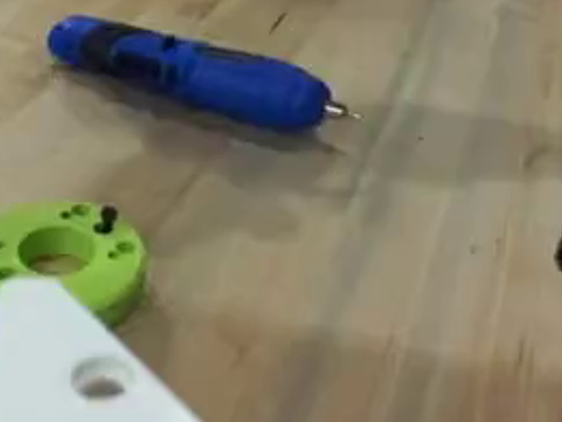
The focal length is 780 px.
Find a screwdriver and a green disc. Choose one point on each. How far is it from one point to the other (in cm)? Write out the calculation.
Screwdriver: at (255, 89), depth ≈ 50.8 cm
Green disc: at (48, 240), depth ≈ 40.4 cm
Gap in the image plane ≈ 14.5 cm
Depth gap = 50.8 − 40.4 = 10.4 cm
Distance = √(gap in the image plane² + depth gap²) = √(14.5² + 10.4²) = 17.8 cm
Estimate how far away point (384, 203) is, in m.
0.473
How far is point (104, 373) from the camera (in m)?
0.111
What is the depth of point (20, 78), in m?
0.558
